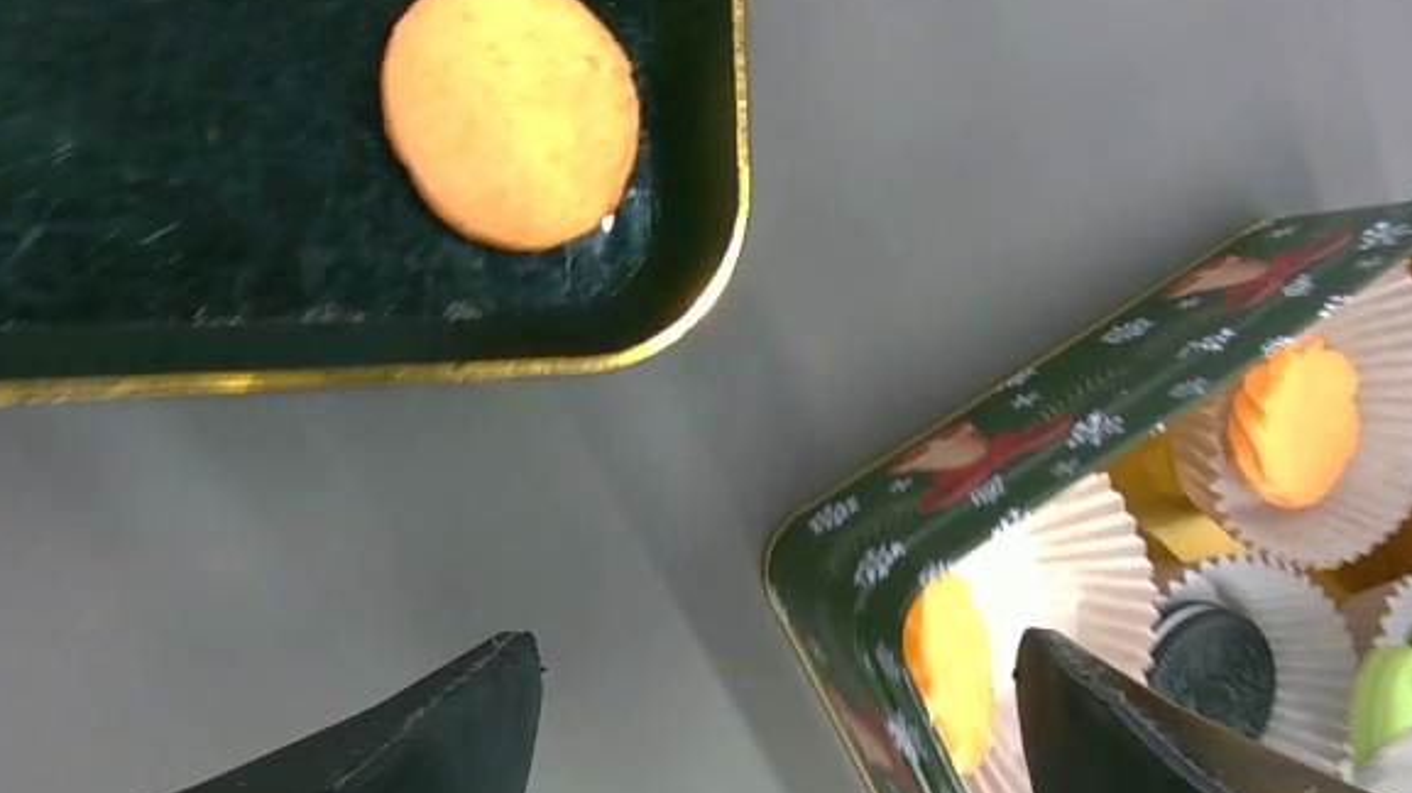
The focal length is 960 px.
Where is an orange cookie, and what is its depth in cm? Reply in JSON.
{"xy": [507, 89], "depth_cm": 15.6}
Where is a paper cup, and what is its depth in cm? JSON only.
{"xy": [1271, 593], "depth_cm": 23.2}
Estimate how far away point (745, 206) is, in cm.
16.3
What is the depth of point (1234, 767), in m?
0.090
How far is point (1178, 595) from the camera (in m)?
0.225
